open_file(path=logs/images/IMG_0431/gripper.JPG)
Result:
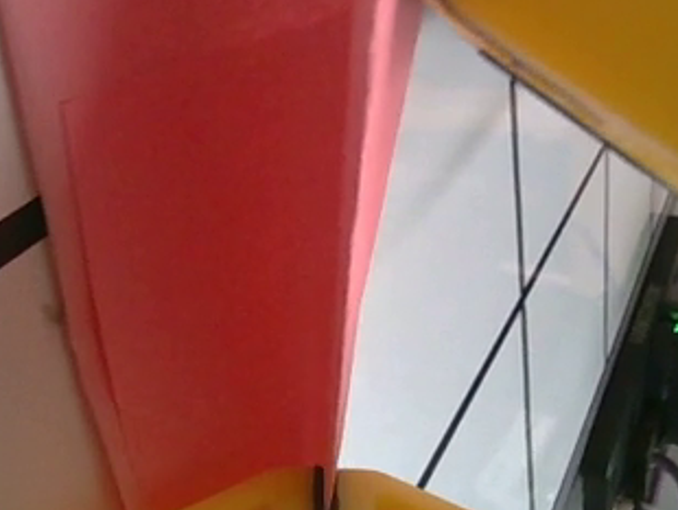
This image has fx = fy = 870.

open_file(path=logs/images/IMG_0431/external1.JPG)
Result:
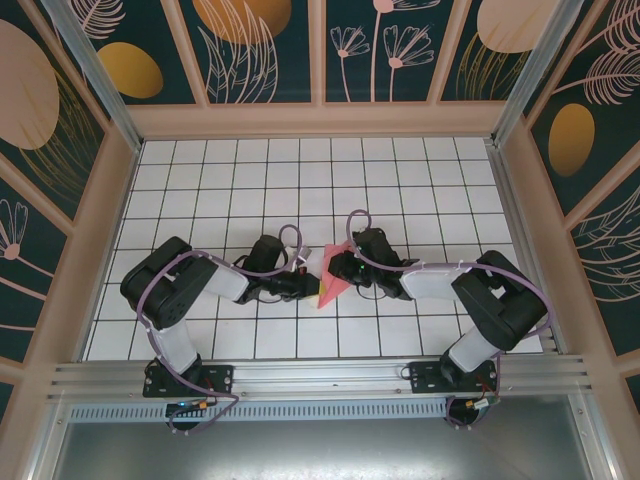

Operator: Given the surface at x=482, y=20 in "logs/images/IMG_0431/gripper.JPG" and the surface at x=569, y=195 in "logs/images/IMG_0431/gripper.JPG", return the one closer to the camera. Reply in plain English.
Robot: In the depth comparison of the surface at x=482, y=20 in "logs/images/IMG_0431/gripper.JPG" and the surface at x=569, y=195 in "logs/images/IMG_0431/gripper.JPG", the closer one is the surface at x=482, y=20 in "logs/images/IMG_0431/gripper.JPG".
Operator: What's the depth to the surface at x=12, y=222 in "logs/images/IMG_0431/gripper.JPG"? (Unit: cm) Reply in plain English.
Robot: The surface at x=12, y=222 in "logs/images/IMG_0431/gripper.JPG" is at a depth of 7.7 cm.
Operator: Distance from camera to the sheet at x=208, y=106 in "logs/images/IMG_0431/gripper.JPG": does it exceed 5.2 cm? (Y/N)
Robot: Y
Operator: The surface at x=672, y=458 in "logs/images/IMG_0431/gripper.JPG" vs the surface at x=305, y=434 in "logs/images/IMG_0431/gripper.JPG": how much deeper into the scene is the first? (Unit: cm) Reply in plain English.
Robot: The front-to-back separation from the surface at x=305, y=434 in "logs/images/IMG_0431/gripper.JPG" back to the surface at x=672, y=458 in "logs/images/IMG_0431/gripper.JPG" is 32.4 cm.
